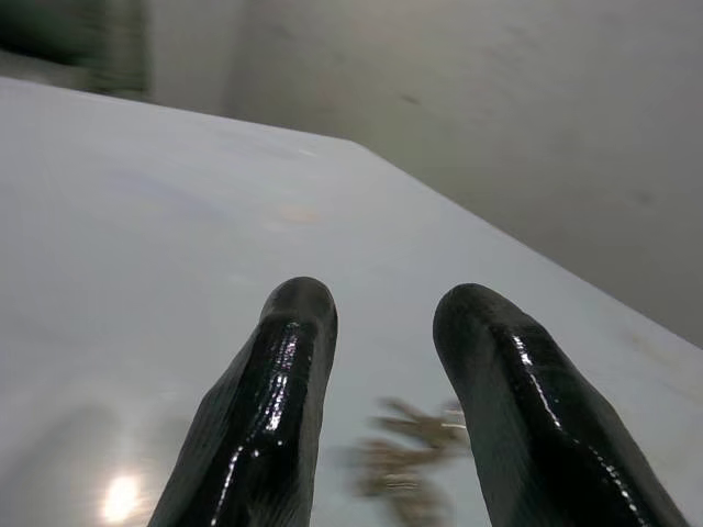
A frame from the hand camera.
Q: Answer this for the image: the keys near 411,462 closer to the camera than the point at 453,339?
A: no
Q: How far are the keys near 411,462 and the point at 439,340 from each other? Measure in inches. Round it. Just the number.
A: 5
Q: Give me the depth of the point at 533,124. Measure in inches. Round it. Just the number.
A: 35
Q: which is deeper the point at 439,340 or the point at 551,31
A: point at 551,31
